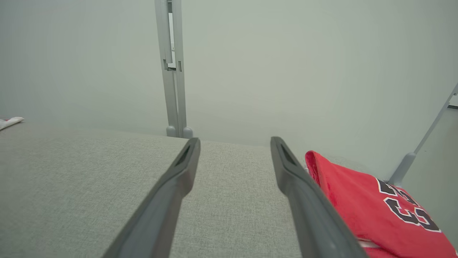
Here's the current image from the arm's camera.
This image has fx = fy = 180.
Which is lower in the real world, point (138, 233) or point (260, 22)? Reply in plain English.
Point (138, 233) is lower.

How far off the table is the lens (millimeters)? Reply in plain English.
It's 222 millimeters up.

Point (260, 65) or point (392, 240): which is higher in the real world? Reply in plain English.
Point (260, 65) is higher.

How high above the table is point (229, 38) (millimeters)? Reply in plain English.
It's 230 millimeters up.

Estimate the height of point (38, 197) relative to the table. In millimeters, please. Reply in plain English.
It's 0 millimeters up.

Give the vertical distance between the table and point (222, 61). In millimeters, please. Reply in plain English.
It's 156 millimeters up.

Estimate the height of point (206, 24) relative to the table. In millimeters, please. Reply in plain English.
It's 266 millimeters up.

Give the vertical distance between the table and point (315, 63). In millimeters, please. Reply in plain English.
It's 179 millimeters up.

